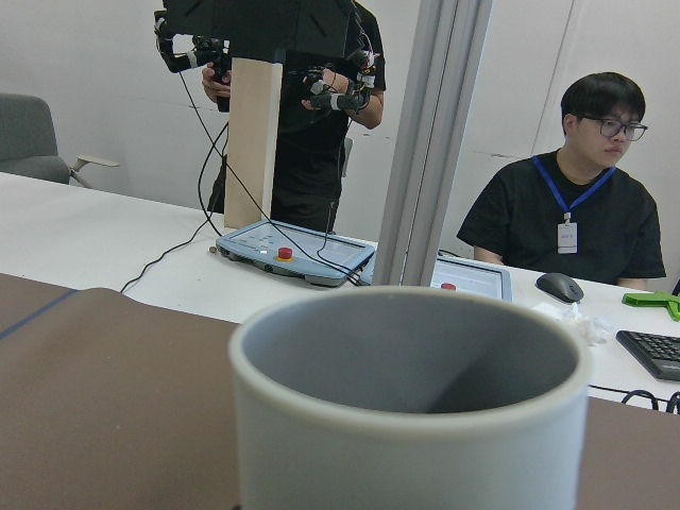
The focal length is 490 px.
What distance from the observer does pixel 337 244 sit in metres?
1.108

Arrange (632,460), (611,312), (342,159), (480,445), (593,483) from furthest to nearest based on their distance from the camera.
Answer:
(342,159) > (611,312) > (632,460) > (593,483) > (480,445)

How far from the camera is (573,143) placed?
4.532 ft

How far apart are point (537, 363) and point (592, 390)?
0.725 metres

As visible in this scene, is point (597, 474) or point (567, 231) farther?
point (567, 231)

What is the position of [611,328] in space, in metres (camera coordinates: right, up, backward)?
(0.525, -0.147, -0.955)

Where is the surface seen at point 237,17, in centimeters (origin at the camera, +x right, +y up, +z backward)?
(-22.2, 50.5, -105.1)

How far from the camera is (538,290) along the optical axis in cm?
110.2

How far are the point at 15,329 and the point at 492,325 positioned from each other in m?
0.548

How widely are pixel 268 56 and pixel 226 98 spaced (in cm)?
17.2

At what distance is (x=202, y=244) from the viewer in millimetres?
1087

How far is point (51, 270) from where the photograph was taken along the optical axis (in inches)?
34.60

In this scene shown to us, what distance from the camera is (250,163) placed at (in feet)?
3.793

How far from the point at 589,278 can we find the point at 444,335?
1.383m

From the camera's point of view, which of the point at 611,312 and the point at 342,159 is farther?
the point at 342,159

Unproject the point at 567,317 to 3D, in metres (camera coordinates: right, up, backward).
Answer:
(0.420, -0.118, -0.910)

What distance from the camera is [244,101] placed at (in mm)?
1110

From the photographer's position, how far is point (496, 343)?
151 mm

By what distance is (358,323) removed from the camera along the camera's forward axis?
0.530 feet

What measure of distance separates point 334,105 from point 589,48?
151.6 cm

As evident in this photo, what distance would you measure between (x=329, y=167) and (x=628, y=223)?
34.47 inches

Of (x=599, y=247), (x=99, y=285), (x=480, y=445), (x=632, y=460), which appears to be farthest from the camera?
(x=599, y=247)

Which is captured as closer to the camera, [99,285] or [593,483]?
[593,483]
